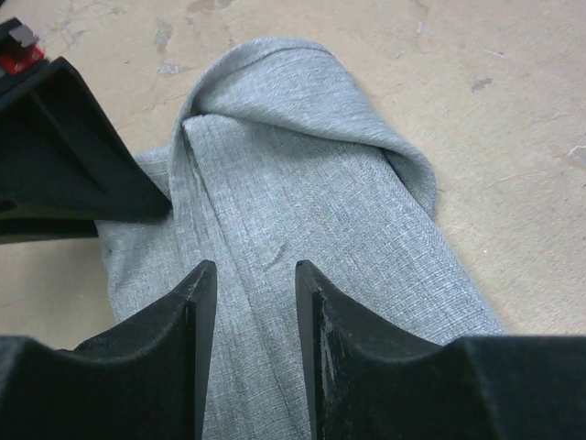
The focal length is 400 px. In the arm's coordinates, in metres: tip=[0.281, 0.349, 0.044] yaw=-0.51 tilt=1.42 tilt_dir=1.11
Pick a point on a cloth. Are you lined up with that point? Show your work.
Cloth: at (293, 181)
Where the gripper would land, going straight down: (275, 291)
Gap right in the image: about 0.011 m
Gap up in the image: about 0.054 m
Image right, in the arm's axes = (cos(yaw), sin(yaw)) = (cos(-0.51), sin(-0.51)) = (0.873, -0.488)
Image up, in the arm's axes = (-sin(yaw), cos(yaw)) = (0.488, 0.873)
Move = gap right * image right + gap up * image up = 0.011 * (0.873, -0.488) + 0.054 * (0.488, 0.873) = (0.036, 0.042) m
Goal = tip + move = (0.281, 0.349) + (0.036, 0.042) = (0.317, 0.391) m
Distance to move = sqrt(0.036^2 + 0.042^2) = 0.055 m
Lined up (within 0.02 m)? 0.055 >= 0.02, so no
